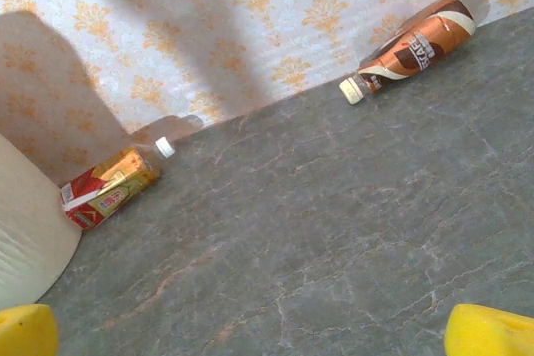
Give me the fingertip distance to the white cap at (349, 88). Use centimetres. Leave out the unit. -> 44.5
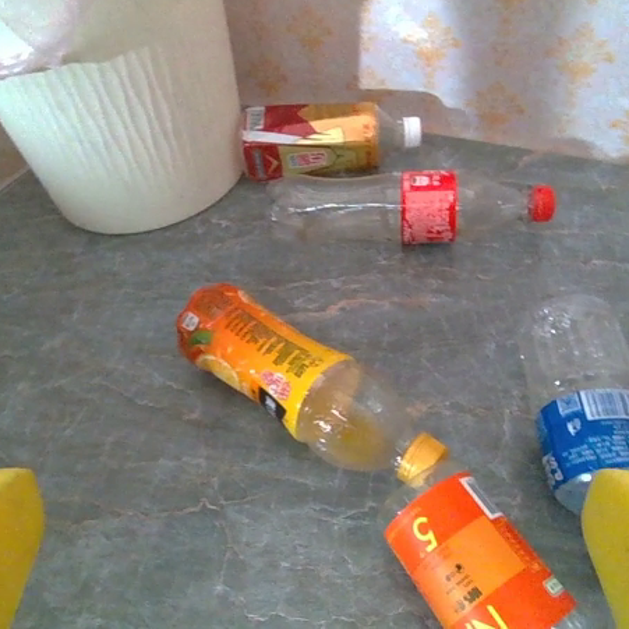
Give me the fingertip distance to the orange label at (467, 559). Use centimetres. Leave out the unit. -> 19.7
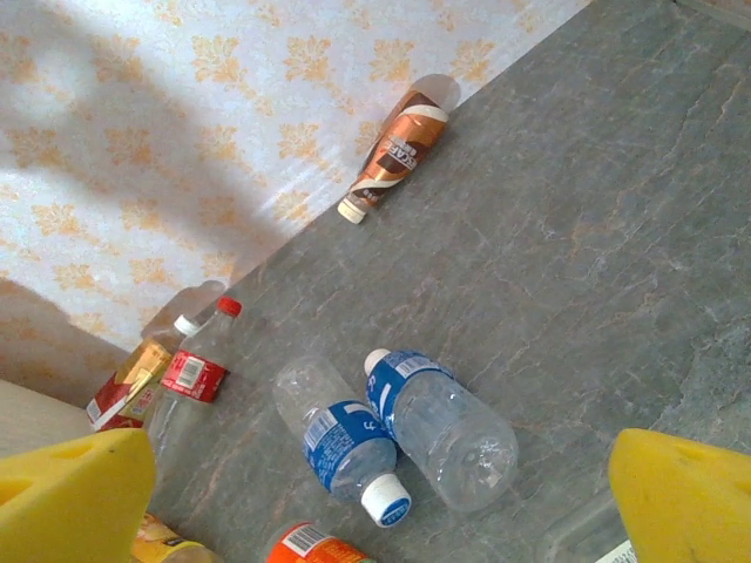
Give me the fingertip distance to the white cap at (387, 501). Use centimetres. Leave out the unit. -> 25.2
